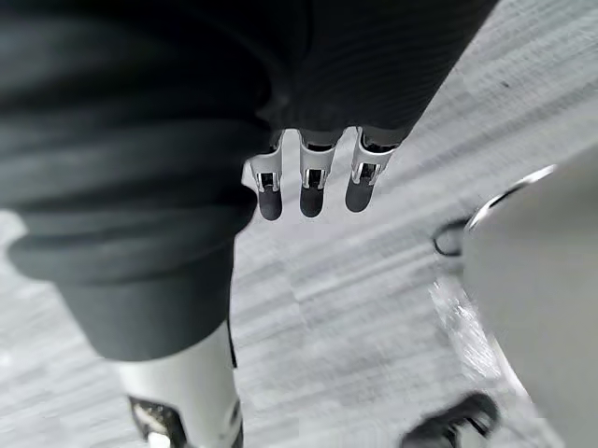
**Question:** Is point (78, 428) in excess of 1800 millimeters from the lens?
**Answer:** no

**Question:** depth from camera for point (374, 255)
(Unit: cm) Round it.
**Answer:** 56 centimeters

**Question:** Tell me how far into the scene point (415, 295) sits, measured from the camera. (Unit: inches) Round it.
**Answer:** 21 inches

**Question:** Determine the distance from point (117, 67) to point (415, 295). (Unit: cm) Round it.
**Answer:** 58 centimeters

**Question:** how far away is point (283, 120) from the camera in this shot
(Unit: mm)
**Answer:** 77 millimeters

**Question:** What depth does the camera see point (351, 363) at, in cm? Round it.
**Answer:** 57 centimeters

